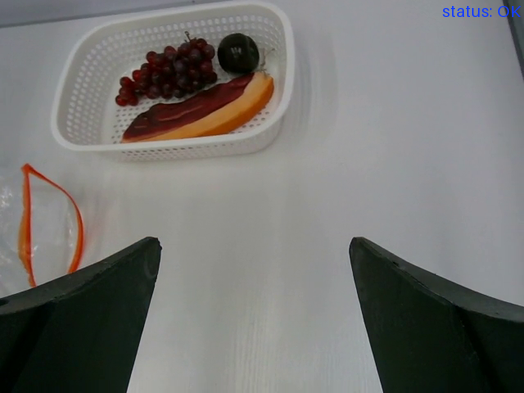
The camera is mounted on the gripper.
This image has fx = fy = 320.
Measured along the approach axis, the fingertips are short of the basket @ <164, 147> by 23.6 cm.
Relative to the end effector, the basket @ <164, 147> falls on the left.
